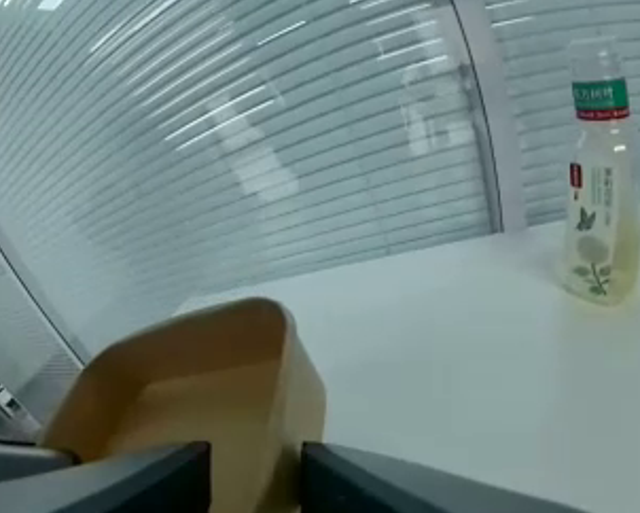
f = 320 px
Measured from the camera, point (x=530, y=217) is 17in away.
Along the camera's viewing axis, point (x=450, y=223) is 18in out.
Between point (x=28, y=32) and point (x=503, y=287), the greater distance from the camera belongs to point (x=28, y=32).
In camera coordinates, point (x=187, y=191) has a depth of 19in.
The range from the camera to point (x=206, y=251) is 21in.
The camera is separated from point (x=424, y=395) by 9in.
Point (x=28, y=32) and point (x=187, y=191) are 17in apart.
